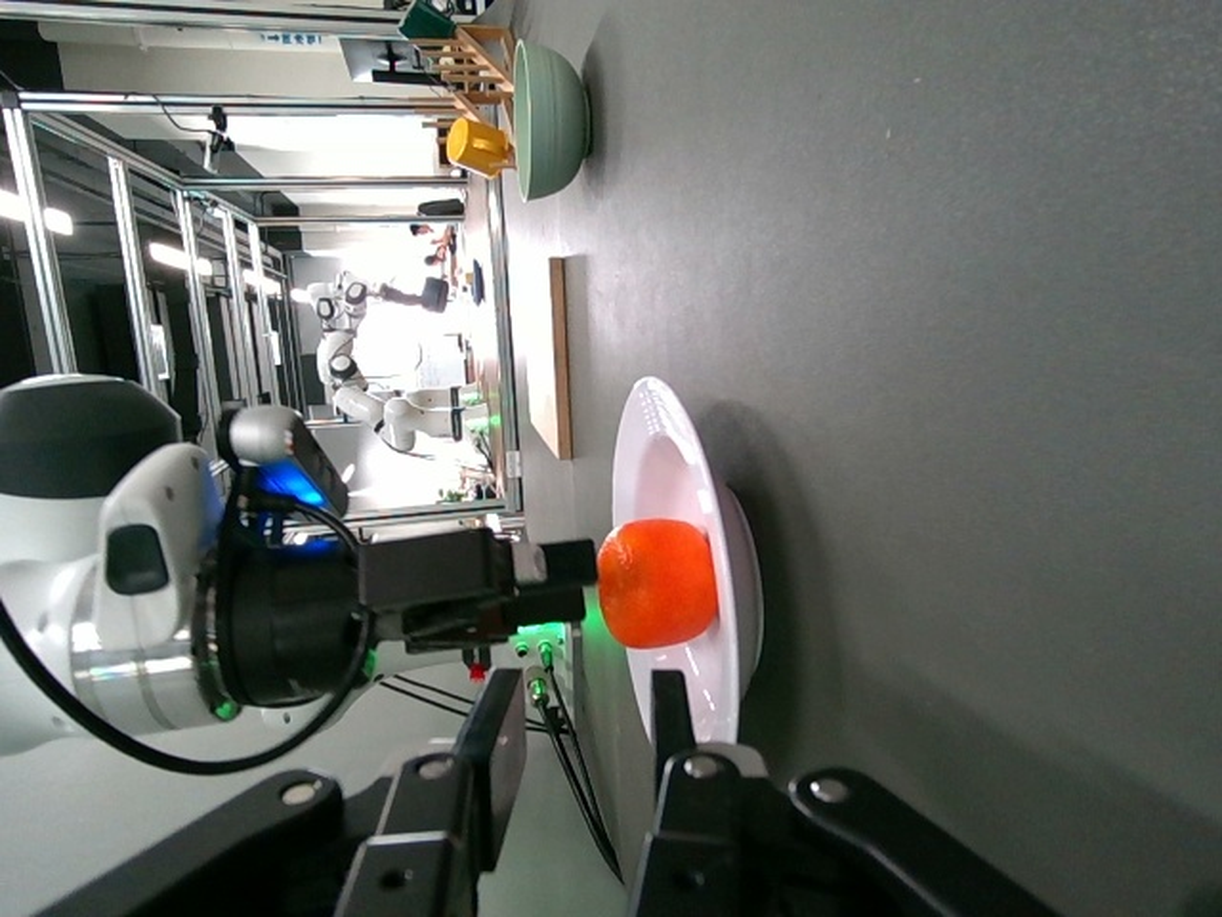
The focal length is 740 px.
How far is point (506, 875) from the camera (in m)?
0.791
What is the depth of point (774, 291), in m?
0.307
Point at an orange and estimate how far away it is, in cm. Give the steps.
Location: (657, 583)
Opposite edges: (646, 520), (667, 646)
Size in pixels = √((667 - 646)² + (646 - 520)²) = 128 px
Real size ≈ 6.3 cm
Depth = focal length × real size / size in pixels = 740 × 6.3 / 128 = 36.4 cm
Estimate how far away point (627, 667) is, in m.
0.659
